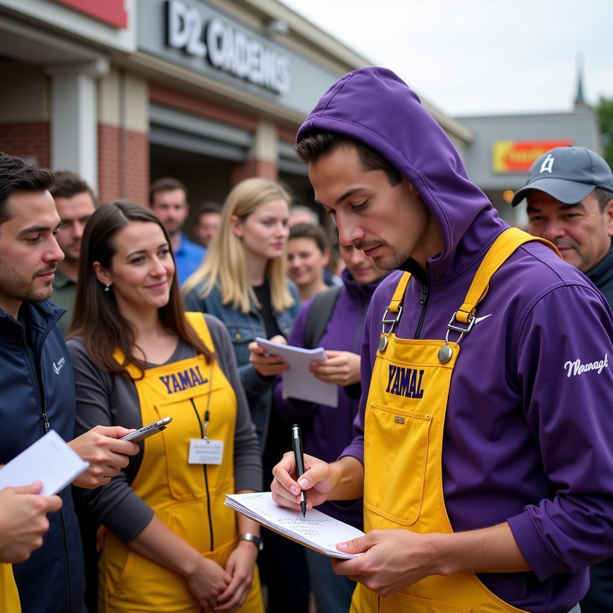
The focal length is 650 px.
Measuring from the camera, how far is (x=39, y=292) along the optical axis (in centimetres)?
224

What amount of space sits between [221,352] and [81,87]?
6089mm

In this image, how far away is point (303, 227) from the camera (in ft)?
17.8

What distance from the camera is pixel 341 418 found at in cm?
328

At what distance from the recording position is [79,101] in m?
7.86

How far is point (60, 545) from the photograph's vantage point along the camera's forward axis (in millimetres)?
2232

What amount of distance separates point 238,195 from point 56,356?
213cm

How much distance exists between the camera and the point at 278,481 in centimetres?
195

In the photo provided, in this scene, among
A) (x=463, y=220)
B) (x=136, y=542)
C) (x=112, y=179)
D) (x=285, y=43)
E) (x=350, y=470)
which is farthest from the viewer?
(x=285, y=43)

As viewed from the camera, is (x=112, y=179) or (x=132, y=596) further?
(x=112, y=179)

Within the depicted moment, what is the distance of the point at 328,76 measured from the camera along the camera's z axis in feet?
47.4

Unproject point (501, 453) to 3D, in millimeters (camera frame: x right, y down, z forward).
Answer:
(488, 367, 1614)

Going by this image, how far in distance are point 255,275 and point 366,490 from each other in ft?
8.17

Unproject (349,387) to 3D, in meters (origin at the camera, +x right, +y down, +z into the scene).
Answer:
(0.22, 0.40, 3.22)

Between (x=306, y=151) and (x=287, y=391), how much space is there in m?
1.75

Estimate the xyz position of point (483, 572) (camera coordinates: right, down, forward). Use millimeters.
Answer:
(455, 682, 1655)

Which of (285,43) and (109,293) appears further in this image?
(285,43)

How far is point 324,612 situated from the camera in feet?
10.1

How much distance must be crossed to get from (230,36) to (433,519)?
33.1 ft

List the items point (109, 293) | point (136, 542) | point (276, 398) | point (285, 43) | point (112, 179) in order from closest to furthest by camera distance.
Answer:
point (136, 542)
point (109, 293)
point (276, 398)
point (112, 179)
point (285, 43)

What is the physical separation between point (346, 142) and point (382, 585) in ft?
3.81

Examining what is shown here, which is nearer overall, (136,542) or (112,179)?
(136,542)

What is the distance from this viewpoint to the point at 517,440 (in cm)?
162
